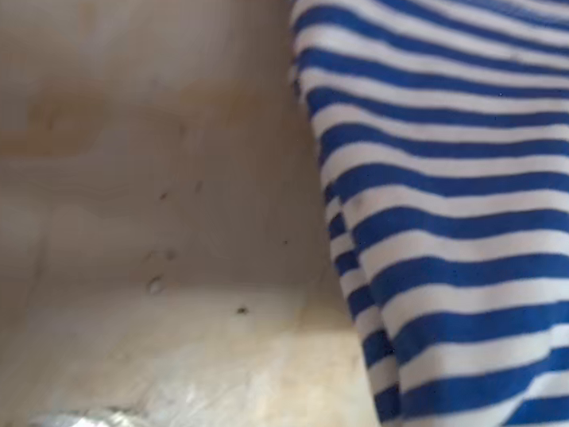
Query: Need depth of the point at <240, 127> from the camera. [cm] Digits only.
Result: 13
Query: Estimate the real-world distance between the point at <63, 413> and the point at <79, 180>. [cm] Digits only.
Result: 5
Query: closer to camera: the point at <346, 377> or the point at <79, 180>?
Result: point at <79, 180>
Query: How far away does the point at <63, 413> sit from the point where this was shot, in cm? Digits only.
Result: 13
